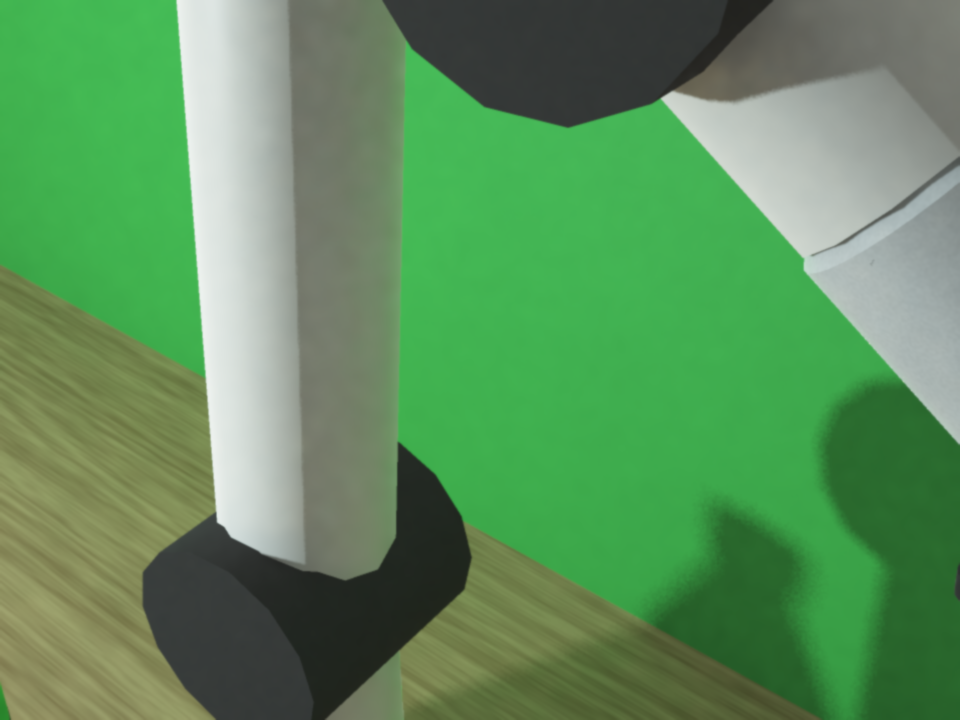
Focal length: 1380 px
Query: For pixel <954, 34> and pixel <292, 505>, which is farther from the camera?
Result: pixel <292, 505>
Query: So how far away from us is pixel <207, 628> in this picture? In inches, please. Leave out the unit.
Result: 17.1
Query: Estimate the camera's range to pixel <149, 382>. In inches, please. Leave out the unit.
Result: 36.7
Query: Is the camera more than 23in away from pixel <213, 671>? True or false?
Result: false
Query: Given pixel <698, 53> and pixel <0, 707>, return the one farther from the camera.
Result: pixel <0, 707>
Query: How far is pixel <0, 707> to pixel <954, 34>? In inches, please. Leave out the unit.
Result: 17.0
